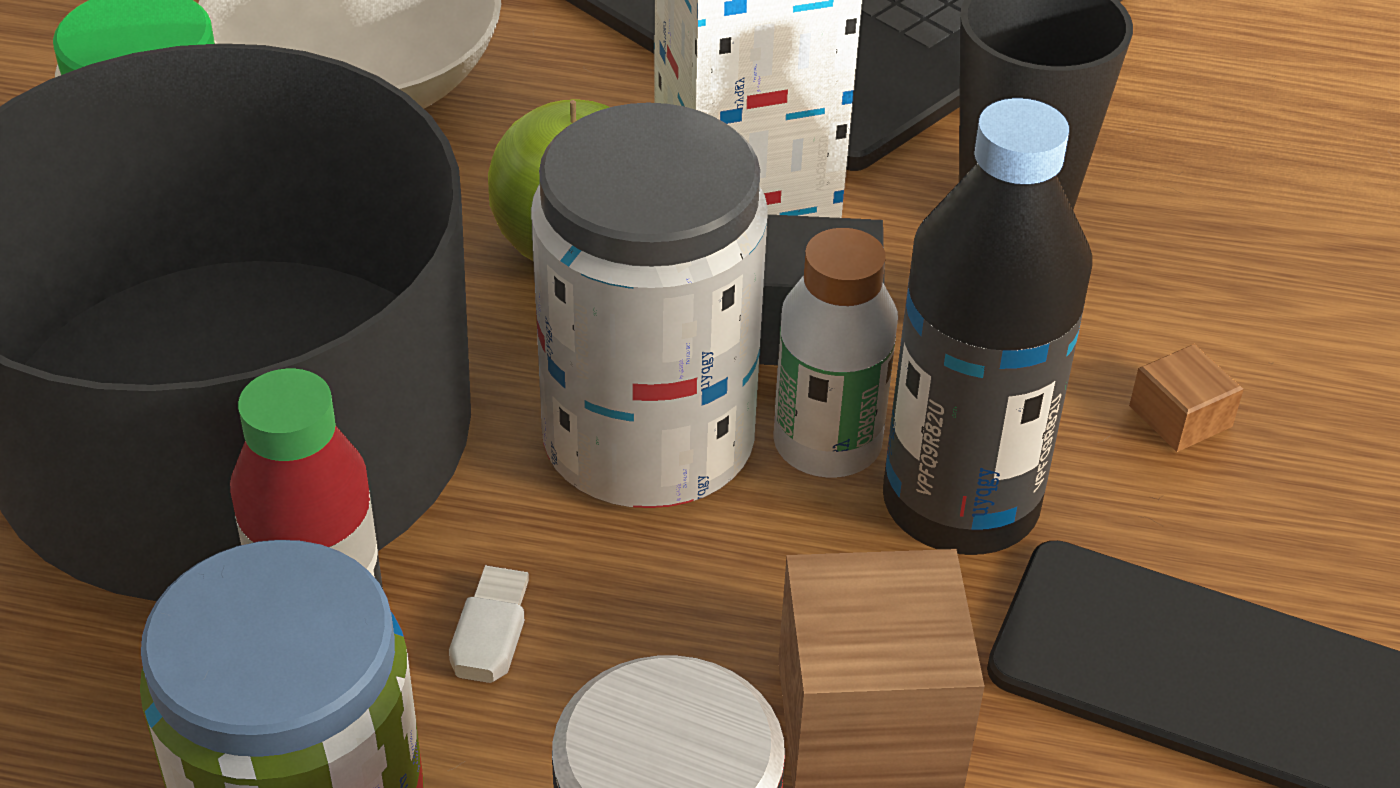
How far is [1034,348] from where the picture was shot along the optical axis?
70.7cm

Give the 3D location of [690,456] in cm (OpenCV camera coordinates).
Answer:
(-0.4, 2.4, 77.3)

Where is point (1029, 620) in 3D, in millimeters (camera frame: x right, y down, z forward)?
(122, 84, 750)

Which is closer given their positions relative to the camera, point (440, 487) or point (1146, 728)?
point (1146, 728)

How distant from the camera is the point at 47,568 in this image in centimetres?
76.8

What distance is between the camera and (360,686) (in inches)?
24.13

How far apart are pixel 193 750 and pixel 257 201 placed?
319 mm

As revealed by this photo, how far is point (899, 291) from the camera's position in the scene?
35.08 inches

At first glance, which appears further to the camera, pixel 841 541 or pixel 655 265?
pixel 841 541

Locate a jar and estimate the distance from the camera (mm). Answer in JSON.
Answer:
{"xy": [649, 302], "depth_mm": 712}

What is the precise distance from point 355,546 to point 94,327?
9.08 inches

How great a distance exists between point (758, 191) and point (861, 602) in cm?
15.2

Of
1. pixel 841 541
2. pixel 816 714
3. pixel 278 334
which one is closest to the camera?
pixel 816 714

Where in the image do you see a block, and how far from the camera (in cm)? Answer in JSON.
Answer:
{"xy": [1185, 397], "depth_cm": 81.3}

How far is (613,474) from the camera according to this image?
30.62 inches

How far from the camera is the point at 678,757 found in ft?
1.857

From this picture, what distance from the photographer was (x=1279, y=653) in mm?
741

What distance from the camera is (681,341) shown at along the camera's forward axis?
728 mm

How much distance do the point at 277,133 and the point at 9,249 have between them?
117 millimetres
